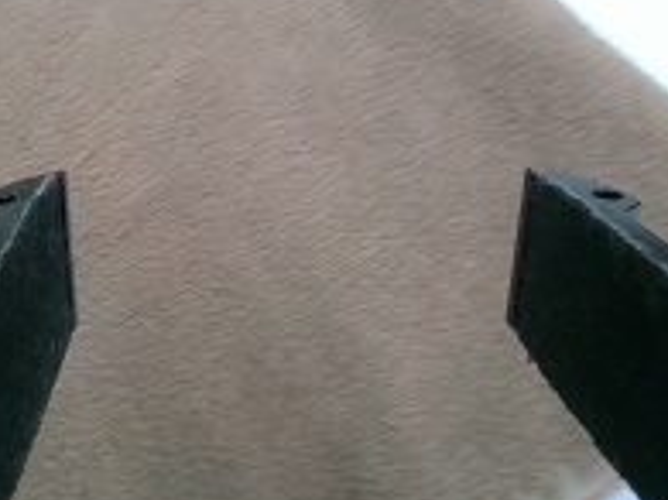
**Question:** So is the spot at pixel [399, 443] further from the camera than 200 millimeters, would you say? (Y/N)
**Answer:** N

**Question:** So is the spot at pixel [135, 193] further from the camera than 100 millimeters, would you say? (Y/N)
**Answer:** Y

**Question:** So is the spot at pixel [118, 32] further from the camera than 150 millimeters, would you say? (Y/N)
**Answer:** Y

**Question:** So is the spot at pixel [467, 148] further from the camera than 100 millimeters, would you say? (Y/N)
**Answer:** Y

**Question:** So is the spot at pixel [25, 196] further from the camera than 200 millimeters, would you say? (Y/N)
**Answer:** N

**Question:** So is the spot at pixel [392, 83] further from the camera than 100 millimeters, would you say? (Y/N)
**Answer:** Y

